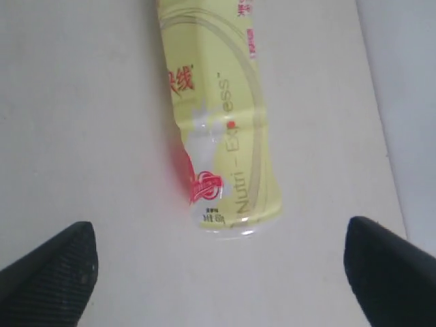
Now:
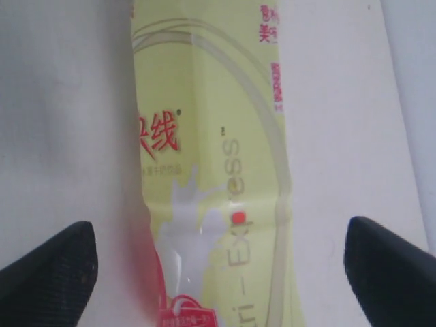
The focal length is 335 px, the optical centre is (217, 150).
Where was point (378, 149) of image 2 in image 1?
[347, 81]
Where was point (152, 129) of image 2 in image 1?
[177, 78]
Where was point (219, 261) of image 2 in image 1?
[221, 150]
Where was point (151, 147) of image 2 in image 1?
[177, 89]
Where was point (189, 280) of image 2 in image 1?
[205, 161]
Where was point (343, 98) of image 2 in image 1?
[317, 44]
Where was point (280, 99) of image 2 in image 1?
[253, 51]
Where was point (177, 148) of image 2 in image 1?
[192, 88]
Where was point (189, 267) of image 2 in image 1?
[205, 154]
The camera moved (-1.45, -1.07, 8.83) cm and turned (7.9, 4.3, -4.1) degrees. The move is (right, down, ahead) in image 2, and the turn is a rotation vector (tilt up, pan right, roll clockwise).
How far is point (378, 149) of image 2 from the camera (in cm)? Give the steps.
Match in image 1: (347, 81)
Lens distortion: small
Corrected for the turn = (347, 81) rotated by (-7.9, -4.3, 4.1) degrees = (320, 137)
Disparity in x = 320 - 378 = -58 px
Pixels from centre = 320 - 217 = 103 px
Depth = (focal length × move right - pixels from centre × move ahead) / disparity = (335 × (-1.45) - 103 × 8.83) / (-58) = (-485.75 - 909.49) / (-58) = -1395.24 / (-58) = 24.1 cm
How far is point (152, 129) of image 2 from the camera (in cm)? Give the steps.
Match in image 1: (177, 78)
Lens distortion: small
Corrected for the turn = (177, 78) rotated by (-7.9, -4.3, 4.1) degrees = (156, 121)
Disparity in y = 121 - 129 = -8 px, too small to triangulate
Depth by eye ≈ 12.7 cm
